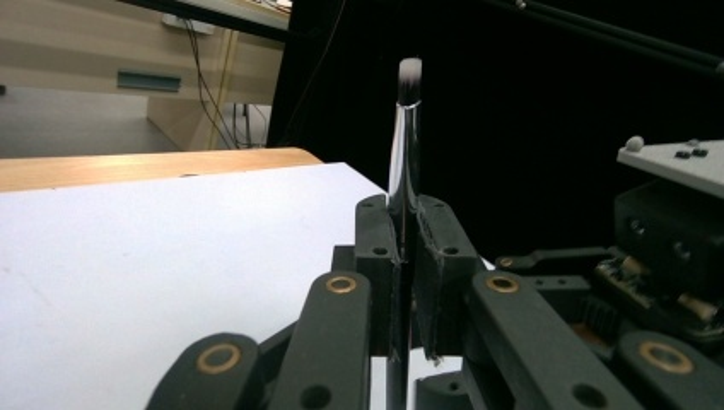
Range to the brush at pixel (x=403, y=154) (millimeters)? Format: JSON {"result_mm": 91}
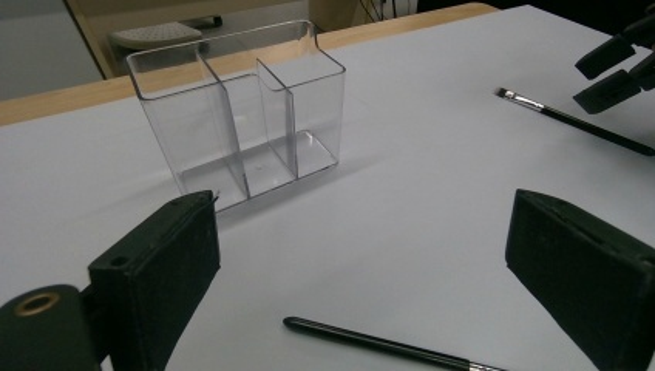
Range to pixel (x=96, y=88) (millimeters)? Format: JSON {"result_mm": 400}
